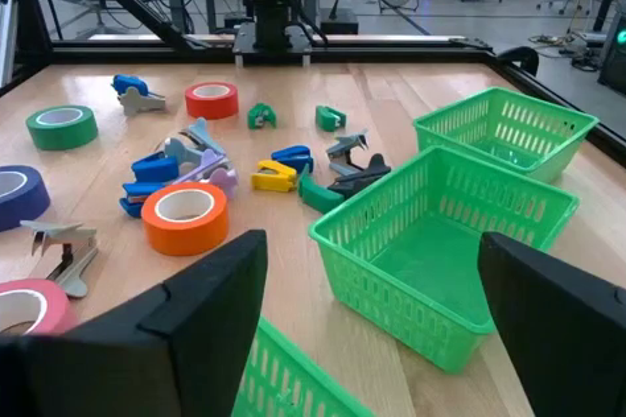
the orange tape roll at (185, 210) L-R distance from jaws - Left: 13.0 cm.
gripper lateral delta to the claw-shaped stapler remover at (276, 177) - Left: 6.5 cm.
the orange tape roll at (185, 210) approach depth from the gripper tips - 20.9 cm.
estimated depth of the claw-shaped stapler remover at (276, 177) - 37.5 cm.
the blue tape roll at (0, 197) left/right of gripper - Left.
gripper advance to level with the blue tape roll at (0, 197) - 19.6 cm.
